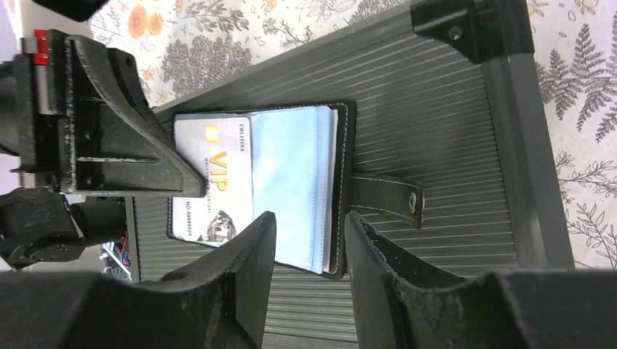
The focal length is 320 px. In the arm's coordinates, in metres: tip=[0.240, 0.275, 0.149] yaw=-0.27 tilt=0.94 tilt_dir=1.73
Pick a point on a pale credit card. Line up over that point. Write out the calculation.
Pale credit card: at (211, 218)
Spot straight below the gripper: (338, 208)
Error right in the picture ≈ -0.098 m
Error up in the picture ≈ -0.013 m
Picture right, in the arm's axes = (cos(yaw), sin(yaw)) = (cos(-0.27), sin(-0.27)) = (0.964, -0.267)
Picture up, in the arm's axes = (-sin(yaw), cos(yaw)) = (0.267, 0.964)
Move = error right * picture right + error up * picture up = -0.098 * (0.964, -0.267) + (-0.013) * (0.267, 0.964) = (-0.098, 0.014) m
Target = tip + move = (0.240, 0.275) + (-0.098, 0.014) = (0.142, 0.289) m
Distance to move = sqrt((-0.098)^2 + 0.014^2) = 0.099 m
Lined up to begin with (within 0.02 m)? 0.099 >= 0.02, so no
